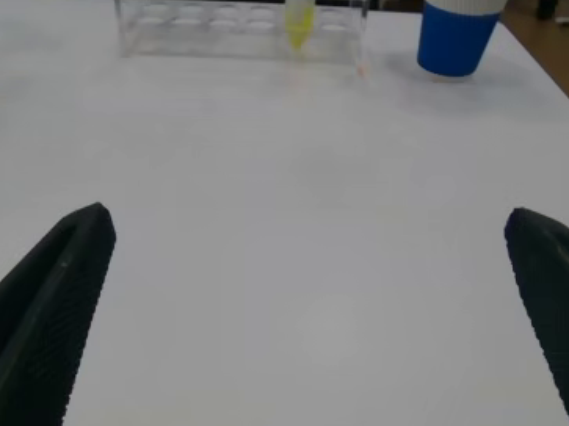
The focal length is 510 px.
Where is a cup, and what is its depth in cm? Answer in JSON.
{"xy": [466, 3], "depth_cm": 44.1}
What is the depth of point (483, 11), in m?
0.445
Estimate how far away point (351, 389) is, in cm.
24.7
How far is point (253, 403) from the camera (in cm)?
24.0
